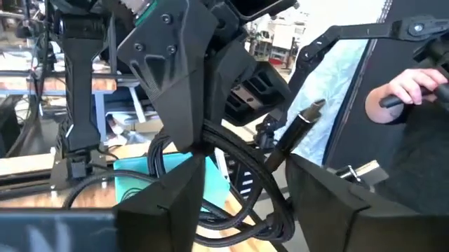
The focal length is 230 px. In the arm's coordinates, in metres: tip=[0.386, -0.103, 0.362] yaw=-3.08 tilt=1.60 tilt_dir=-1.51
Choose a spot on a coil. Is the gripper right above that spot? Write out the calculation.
Coil: pixel (238, 150)
Spot straight below the gripper: (247, 167)
Offset right in the image ≈ -0.005 m
Offset up in the image ≈ 0.004 m
Image right, in the arm's axes = (cos(yaw), sin(yaw)) = (cos(-3.08), sin(-3.08)) = (-0.998, -0.062)
Image up, in the arm's axes = (-sin(yaw), cos(yaw)) = (0.062, -0.998)
Move = offset right × image right + offset up × image up = -0.005 × (-0.998, -0.062) + 0.004 × (0.062, -0.998) = (0.005, -0.004) m
Target = tip + move = (0.386, -0.103) + (0.005, -0.004) = (0.391, -0.107) m
Distance to move = √(0.005² + (-0.004)²) = 0.006 m
Lined up (within 0.02 m)? 0.006 < 0.02, so yes
